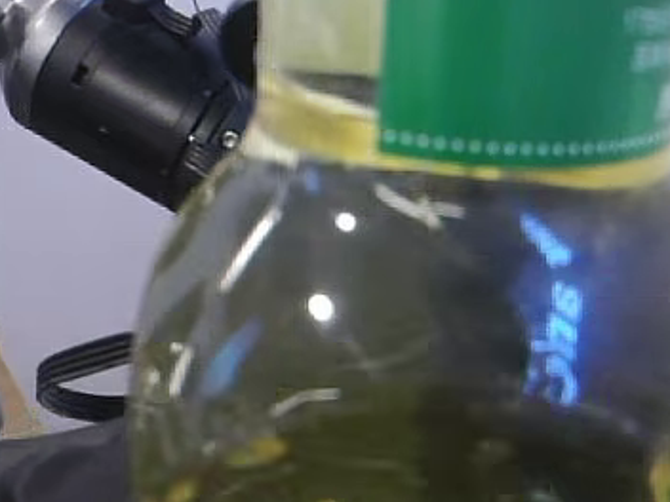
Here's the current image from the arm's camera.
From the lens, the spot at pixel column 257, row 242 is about 8 centimetres away.
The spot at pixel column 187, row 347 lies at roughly 8 centimetres from the camera.
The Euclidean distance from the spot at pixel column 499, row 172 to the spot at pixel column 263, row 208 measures 2 centimetres.
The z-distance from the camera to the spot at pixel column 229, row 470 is 8 centimetres.
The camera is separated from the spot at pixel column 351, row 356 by 7 centimetres.
